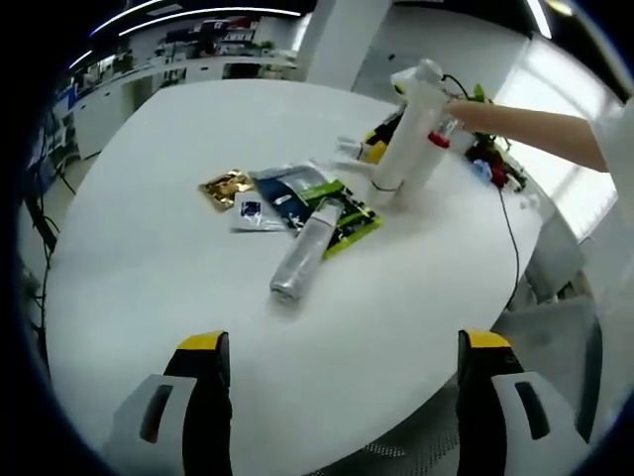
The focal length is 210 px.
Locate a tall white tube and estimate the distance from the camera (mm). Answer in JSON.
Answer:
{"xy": [402, 139], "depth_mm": 217}

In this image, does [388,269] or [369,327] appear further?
[388,269]

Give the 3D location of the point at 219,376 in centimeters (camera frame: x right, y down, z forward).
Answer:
(-5.0, 5.6, 6.5)

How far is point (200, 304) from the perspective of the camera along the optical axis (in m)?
0.14

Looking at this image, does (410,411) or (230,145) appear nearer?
(410,411)

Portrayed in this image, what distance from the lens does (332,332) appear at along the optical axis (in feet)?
0.56

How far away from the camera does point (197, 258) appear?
168 millimetres

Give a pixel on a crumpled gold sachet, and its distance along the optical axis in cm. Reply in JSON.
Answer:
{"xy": [227, 185], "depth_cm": 23.3}

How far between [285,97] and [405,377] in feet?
2.48

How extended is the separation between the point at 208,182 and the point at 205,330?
0.614ft

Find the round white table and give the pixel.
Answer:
[149,259]

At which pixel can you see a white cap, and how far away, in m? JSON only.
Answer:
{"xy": [328, 209], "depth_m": 0.222}

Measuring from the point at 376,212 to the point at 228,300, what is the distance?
22.2cm

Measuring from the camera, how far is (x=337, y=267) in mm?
215

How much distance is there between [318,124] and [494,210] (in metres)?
0.57

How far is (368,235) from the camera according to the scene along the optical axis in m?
0.26

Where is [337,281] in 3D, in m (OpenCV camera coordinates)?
(-0.001, 0.036, 0.205)

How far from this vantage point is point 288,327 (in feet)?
0.53

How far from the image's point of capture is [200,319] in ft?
0.45

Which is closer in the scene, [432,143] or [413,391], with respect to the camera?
[413,391]

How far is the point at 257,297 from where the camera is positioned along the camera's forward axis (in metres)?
0.17
